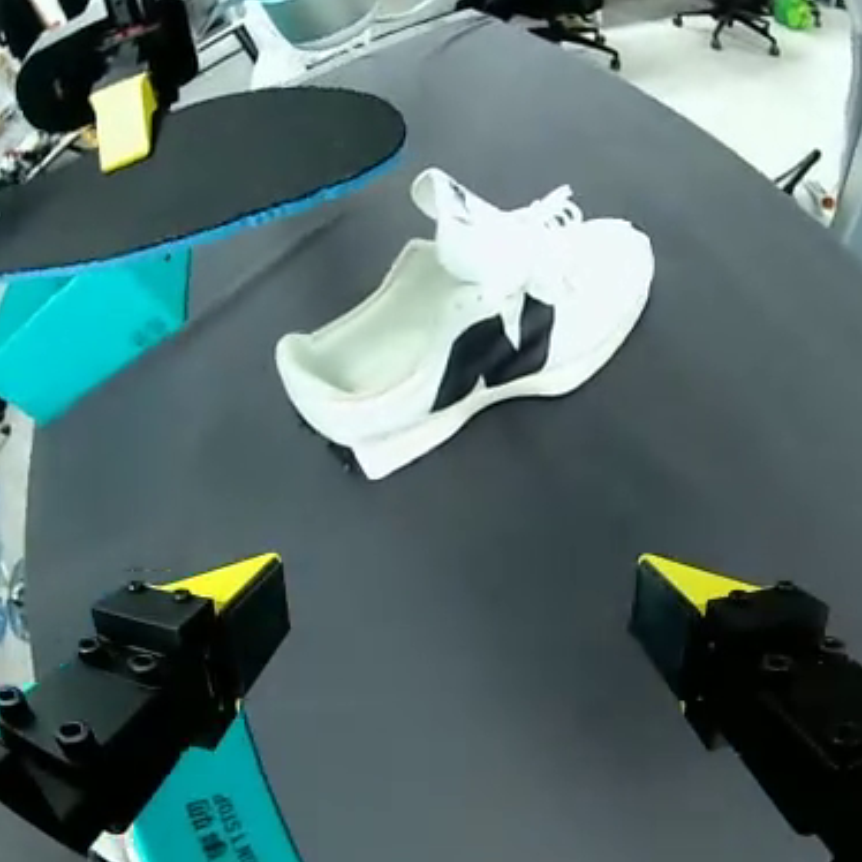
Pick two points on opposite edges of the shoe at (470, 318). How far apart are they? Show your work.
Actual size ≈ 24.1 cm
Edges: (353, 458), (570, 201)
Size in the image = √((570 - 353)² + (458 - 201)²) = 336 px
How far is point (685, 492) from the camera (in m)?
0.297
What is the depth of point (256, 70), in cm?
210.7
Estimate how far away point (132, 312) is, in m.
0.452
